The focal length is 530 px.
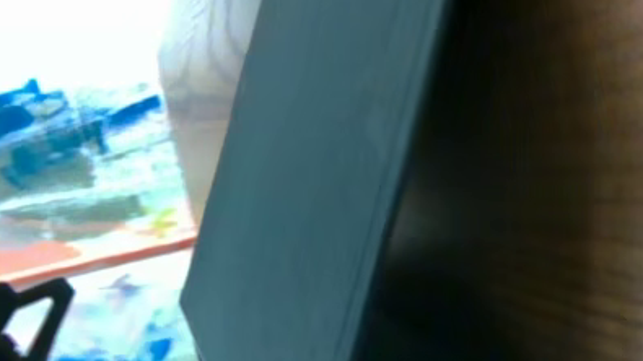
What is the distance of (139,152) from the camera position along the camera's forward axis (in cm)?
120.7

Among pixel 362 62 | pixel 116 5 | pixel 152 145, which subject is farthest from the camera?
pixel 152 145

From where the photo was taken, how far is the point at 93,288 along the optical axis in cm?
118.7

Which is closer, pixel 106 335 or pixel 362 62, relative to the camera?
pixel 362 62

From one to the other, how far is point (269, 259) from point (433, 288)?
0.065 metres

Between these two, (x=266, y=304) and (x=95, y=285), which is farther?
(x=95, y=285)

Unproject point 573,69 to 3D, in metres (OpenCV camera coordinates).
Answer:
(0.055, -0.025, 0.112)

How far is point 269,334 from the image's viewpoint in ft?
0.478

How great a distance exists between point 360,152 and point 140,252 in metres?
1.183

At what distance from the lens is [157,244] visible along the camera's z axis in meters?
1.230

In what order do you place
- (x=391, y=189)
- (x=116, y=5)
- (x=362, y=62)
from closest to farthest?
(x=391, y=189), (x=362, y=62), (x=116, y=5)

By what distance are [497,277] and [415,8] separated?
82 mm

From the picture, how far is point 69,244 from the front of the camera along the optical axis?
117.1 cm

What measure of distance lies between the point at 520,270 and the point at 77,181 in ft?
3.847

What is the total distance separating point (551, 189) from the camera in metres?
0.124

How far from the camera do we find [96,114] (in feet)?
3.857

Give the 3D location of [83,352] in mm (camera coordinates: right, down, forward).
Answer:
(-513, 375, 1186)

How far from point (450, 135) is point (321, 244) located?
5.9cm

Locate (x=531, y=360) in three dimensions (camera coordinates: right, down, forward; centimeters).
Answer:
(6.1, 5.2, 14.4)

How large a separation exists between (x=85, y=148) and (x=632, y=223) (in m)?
1.205

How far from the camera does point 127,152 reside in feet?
3.937

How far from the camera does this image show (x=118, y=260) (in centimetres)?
120.4

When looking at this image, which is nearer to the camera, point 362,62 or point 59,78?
point 362,62
